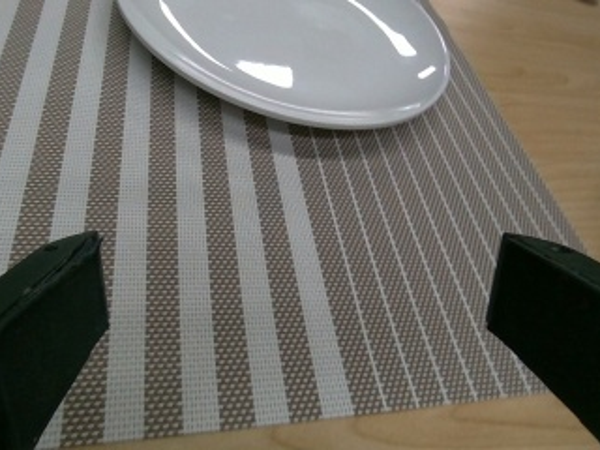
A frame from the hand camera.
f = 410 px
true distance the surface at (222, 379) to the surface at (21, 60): 17.1 centimetres
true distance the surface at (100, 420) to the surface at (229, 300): 5.5 centimetres
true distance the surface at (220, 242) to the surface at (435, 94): 15.0 centimetres
